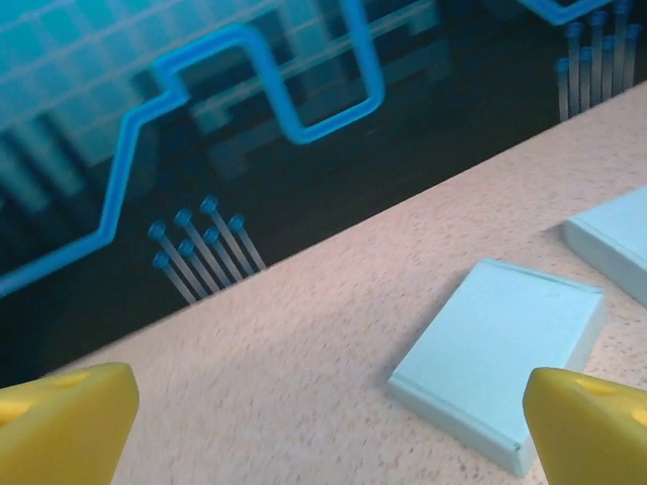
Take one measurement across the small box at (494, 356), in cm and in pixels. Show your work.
True span: about 15.6 cm
Endpoints: (453, 436), (540, 271)
Span in pixels = sqrt((540 - 453)^2 + (436 - 271)^2) = 187 px
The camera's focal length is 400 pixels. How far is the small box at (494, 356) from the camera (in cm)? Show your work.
Depth = focal length * true span / span in pixels = 400 * 15.6 / 187 = 33.4 cm
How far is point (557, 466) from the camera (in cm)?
8.1
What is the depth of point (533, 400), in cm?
8.9
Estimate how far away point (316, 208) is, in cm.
54.4
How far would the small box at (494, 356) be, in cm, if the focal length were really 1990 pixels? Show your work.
Depth = focal length * true span / span in pixels = 1990 * 15.6 / 187 = 166.0 cm
